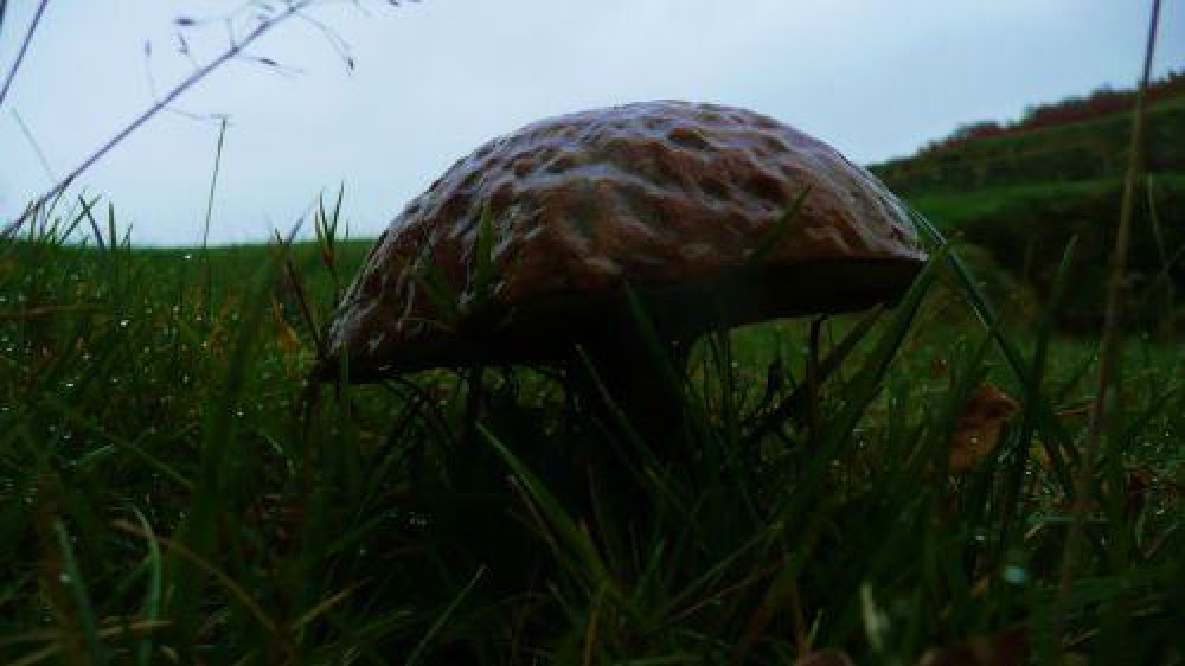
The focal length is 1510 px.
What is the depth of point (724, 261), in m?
0.283
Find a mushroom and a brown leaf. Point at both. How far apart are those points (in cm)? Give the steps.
Mushroom: at (617, 240), depth ≈ 28.4 cm
Brown leaf: at (979, 427), depth ≈ 42.2 cm
Difference in the image plane ≈ 11.2 cm
Depth difference = 42.2 - 28.4 = 13.8 cm
Total distance = sqrt(difference in the image plane^2 + depth difference^2) = sqrt(11.2^2 + 13.8^2) = 17.8 cm
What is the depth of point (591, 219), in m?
0.286
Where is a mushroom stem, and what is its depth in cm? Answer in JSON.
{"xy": [641, 389], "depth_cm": 34.5}
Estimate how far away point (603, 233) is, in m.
0.284
